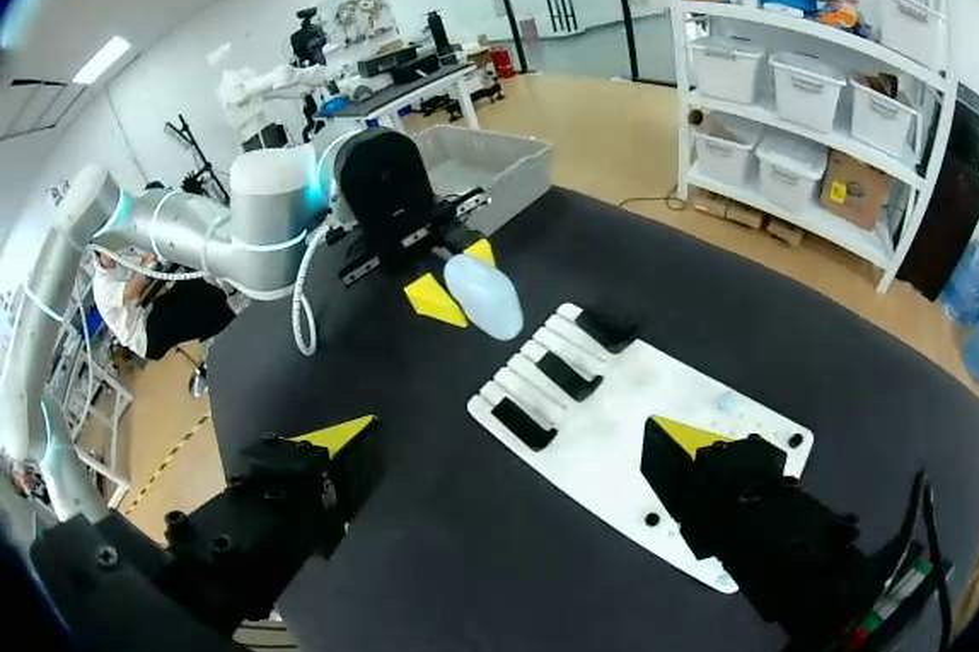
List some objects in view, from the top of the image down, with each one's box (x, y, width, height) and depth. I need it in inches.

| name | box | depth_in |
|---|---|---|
| white storage bin | [691, 38, 73, 66] | 41.1 |
| white storage bin | [696, 114, 65, 72] | 53.5 |
| grey plastic bin | [413, 125, 140, 111] | 19.1 |
| white storage bin | [756, 131, 73, 81] | 43.4 |
| cardboard box | [725, 201, 41, 28] | 57.7 |
| cardboard box | [766, 217, 37, 30] | 51.7 |
| white plastic board | [467, 304, 347, 290] | 10.9 |

